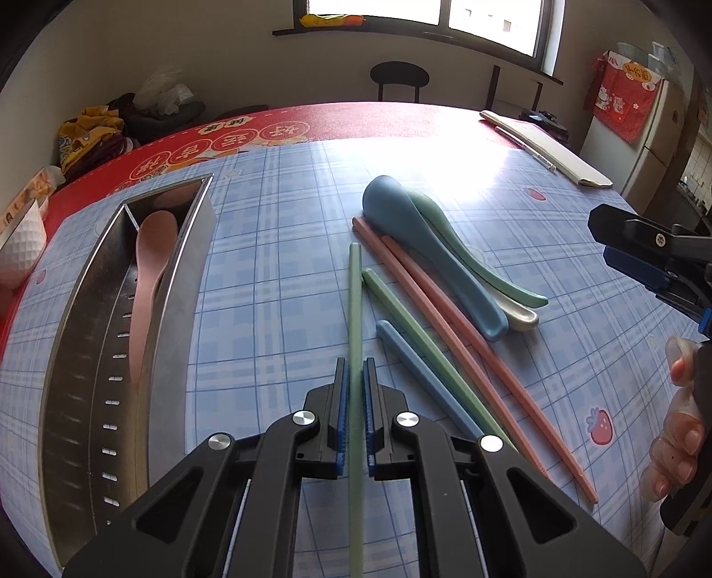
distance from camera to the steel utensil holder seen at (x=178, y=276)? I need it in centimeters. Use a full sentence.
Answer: The steel utensil holder seen at (x=178, y=276) has a depth from the camera of 12.3 cm.
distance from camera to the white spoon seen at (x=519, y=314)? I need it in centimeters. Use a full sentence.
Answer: The white spoon seen at (x=519, y=314) has a depth from the camera of 13.8 cm.
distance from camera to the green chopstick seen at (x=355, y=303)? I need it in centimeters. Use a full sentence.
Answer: The green chopstick seen at (x=355, y=303) has a depth from the camera of 14.9 cm.
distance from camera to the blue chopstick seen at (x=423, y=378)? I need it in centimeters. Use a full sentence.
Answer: The blue chopstick seen at (x=423, y=378) has a depth from the camera of 12.5 cm.
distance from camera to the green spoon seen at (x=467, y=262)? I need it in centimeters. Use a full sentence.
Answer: The green spoon seen at (x=467, y=262) has a depth from the camera of 16.5 cm.
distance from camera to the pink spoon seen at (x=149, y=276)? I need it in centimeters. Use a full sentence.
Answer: The pink spoon seen at (x=149, y=276) has a depth from the camera of 14.6 cm.
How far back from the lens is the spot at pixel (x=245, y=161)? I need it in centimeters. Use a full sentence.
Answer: Looking through the camera, the spot at pixel (x=245, y=161) is about 26.6 cm away.
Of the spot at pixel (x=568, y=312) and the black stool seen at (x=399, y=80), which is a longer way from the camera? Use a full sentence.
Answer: Out of the spot at pixel (x=568, y=312) and the black stool seen at (x=399, y=80), the one further from the camera is the black stool seen at (x=399, y=80).
